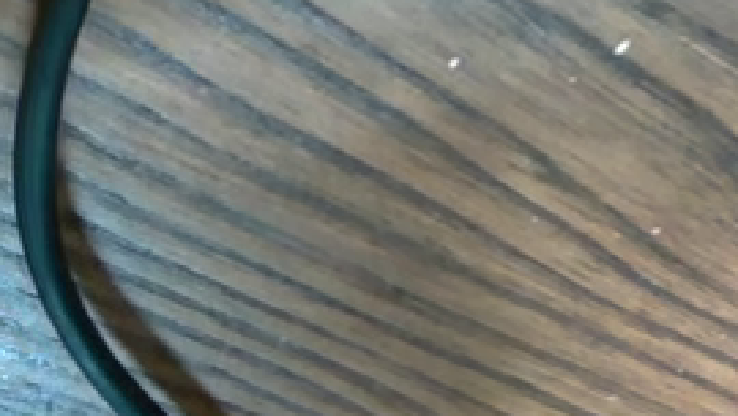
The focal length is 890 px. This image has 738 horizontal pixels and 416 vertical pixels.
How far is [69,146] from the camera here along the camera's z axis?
3.60 inches

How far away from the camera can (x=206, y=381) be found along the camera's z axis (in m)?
0.11

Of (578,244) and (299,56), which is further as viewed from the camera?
(578,244)

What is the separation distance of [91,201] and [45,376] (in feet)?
0.08

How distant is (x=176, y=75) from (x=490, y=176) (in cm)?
3.9

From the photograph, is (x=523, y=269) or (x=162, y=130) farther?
(x=523, y=269)

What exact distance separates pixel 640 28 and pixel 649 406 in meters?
0.06

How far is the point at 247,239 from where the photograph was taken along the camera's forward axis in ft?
0.34

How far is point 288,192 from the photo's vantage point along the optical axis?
0.10 m

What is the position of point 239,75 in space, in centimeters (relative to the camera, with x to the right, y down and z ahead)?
(-1.4, -1.4, 9.3)

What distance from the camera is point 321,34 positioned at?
0.09m

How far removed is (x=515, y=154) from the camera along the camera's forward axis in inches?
4.24

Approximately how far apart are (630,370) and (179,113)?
0.07 metres

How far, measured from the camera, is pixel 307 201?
0.10 m

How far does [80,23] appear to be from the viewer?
0.09 meters

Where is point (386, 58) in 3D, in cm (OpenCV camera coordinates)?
(0.1, -1.6, 9.7)

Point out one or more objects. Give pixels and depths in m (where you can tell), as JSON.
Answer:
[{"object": "table", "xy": [599, 67], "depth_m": 0.105}, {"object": "black cable", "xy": [50, 261]}]
